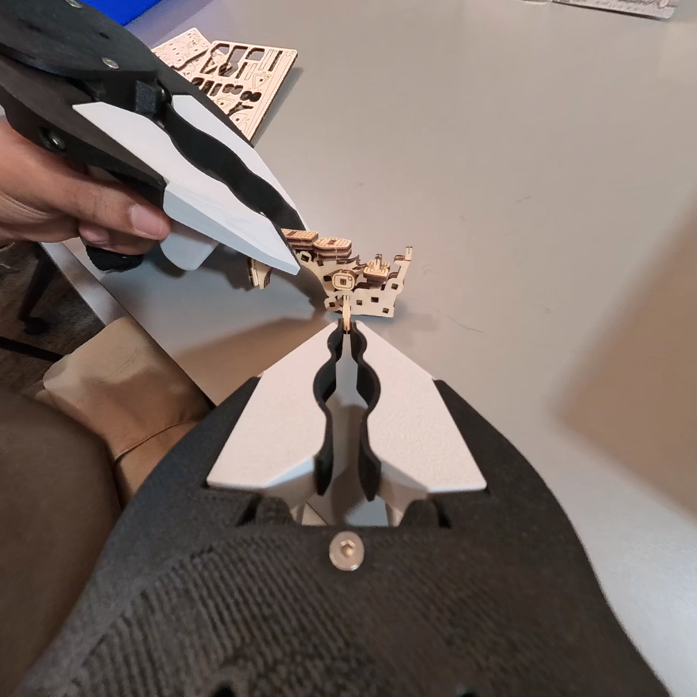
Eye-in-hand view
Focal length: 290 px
Let me know the depth of the point at [497, 226]. Measure in millimetres. Reply in plain English.

182 mm.

How far is the point at [563, 309] from the point at [528, 24]? Measure in millimetres. Reply in plain English.

roughly 270 mm

I'd like the distance from the camera to the point at [528, 24]. Measure in millimetres. Reply in plain English.

About 247 mm.

When you look at this photo, can you tell me which of the two, the point at [534, 68] or the point at [563, 309], is positioned farther away from the camera that took it? Reply in plain English.

I think the point at [534, 68].

How far are the point at [431, 383] and the point at [497, 226] from each other? Measure in millimetres. Reply in plain English.

Best guess: 141 mm.

Let me know the depth of the point at [664, 235]. Measure in millimetres. Reply in plain English.

162 mm.

How far away from the viewer does the point at [431, 383] sit? Measure in millimetres. Reply in plain English.

It's 93 mm away.

So how far away from us is the point at [664, 236] in this picture? Measure in millimetres. Reply in plain English.

Somewhere near 162 mm.

